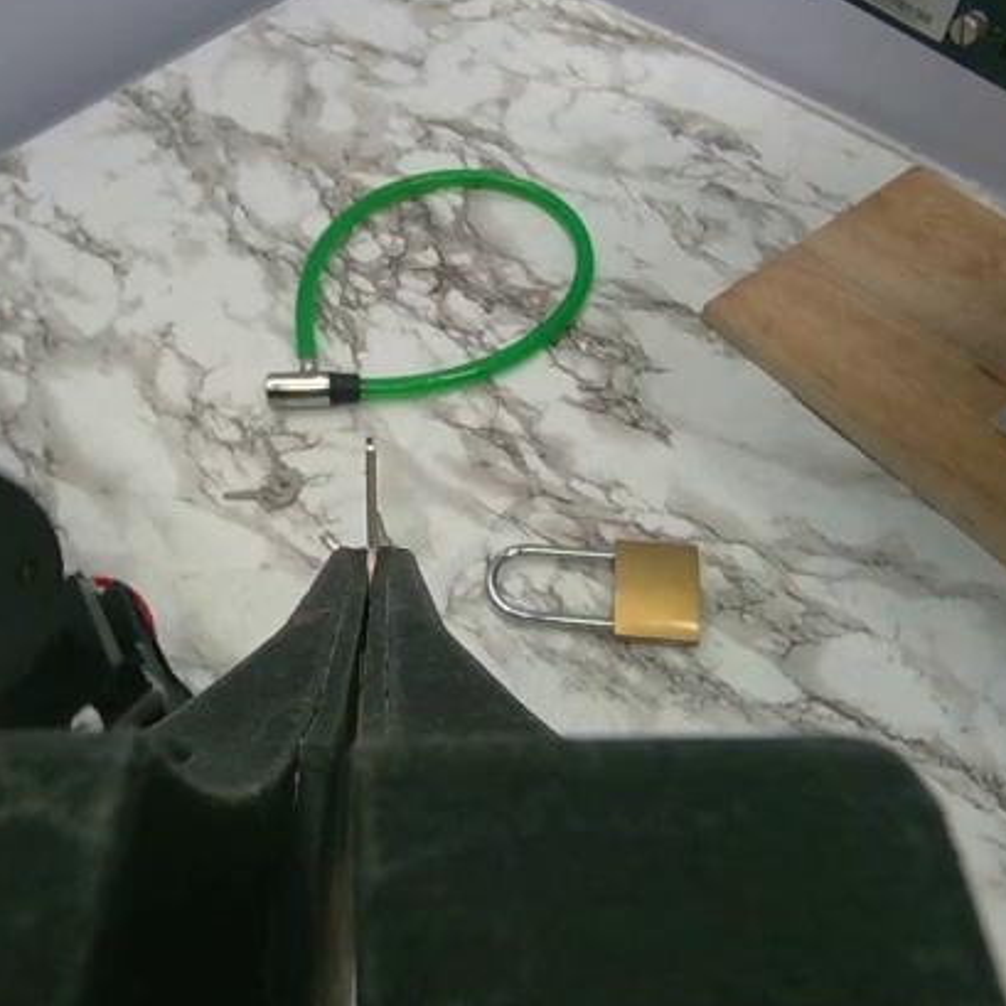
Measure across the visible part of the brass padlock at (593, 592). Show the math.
True size ≈ 11.2 cm
Edges: (488, 592), (699, 592)
Size in the image = 699 − 488 = 211 px
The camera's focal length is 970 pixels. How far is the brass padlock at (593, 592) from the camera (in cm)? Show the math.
Distance = focal length × true size / size in the image = 970 × 11.2 / 211 = 51.5 cm
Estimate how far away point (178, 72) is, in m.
0.818
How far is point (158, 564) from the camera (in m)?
0.556
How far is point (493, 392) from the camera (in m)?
0.613
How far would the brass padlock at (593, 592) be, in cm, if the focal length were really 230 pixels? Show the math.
Distance = focal length × true size / size in the image = 230 × 11.2 / 211 = 12.2 cm
